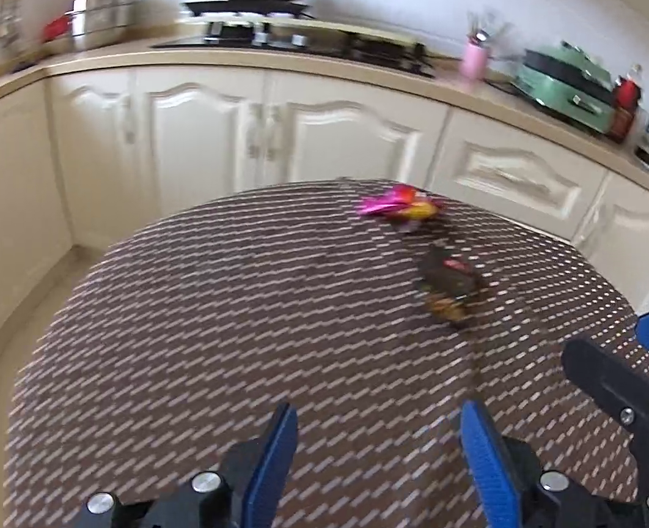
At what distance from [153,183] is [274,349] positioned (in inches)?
38.34

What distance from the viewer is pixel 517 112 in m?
0.679

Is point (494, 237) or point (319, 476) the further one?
point (494, 237)

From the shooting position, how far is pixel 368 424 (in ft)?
0.638

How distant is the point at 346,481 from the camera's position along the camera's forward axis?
16.6cm

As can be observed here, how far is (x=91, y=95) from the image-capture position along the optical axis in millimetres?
885

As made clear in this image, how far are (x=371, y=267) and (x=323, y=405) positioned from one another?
0.443 feet

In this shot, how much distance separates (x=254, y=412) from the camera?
0.635 ft

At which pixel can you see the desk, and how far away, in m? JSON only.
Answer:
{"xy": [252, 333], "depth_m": 0.239}

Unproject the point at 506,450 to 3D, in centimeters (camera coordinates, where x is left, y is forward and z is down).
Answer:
(-4.5, 7.8, 4.7)

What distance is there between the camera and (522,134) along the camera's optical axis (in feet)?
2.313

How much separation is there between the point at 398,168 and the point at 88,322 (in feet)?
2.422

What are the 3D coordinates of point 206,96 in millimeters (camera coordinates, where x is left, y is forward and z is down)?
(300, 836, -415)

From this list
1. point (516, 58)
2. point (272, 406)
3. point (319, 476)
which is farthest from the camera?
point (516, 58)

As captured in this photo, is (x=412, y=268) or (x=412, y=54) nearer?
(x=412, y=268)

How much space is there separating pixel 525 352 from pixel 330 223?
0.206 m

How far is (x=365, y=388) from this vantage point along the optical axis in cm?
21.4

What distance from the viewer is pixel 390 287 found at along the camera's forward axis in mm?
289
